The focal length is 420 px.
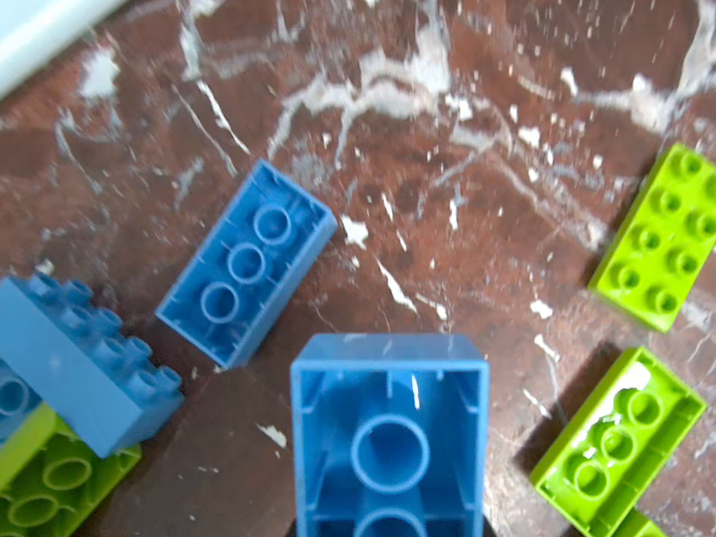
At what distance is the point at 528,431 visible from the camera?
0.161m

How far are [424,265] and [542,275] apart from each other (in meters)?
0.048

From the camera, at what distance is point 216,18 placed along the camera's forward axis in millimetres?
192

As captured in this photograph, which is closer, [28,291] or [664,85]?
[28,291]

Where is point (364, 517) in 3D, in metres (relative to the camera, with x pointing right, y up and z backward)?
(0.001, -0.039, -0.068)

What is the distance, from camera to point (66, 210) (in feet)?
0.613

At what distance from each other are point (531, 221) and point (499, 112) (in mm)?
45

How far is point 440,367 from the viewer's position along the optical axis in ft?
0.225

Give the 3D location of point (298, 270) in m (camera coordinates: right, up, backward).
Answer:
(-0.021, -0.001, -0.156)

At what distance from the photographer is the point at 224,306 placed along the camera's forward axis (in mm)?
159

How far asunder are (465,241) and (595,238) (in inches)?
2.12

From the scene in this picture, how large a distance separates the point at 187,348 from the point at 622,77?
20.9 cm

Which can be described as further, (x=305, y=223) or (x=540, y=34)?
(x=540, y=34)

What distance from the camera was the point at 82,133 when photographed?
0.190 m

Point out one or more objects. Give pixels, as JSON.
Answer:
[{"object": "blue lego", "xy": [387, 433]}]

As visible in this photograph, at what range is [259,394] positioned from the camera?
0.172m

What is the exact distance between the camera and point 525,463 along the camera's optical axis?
0.160 metres
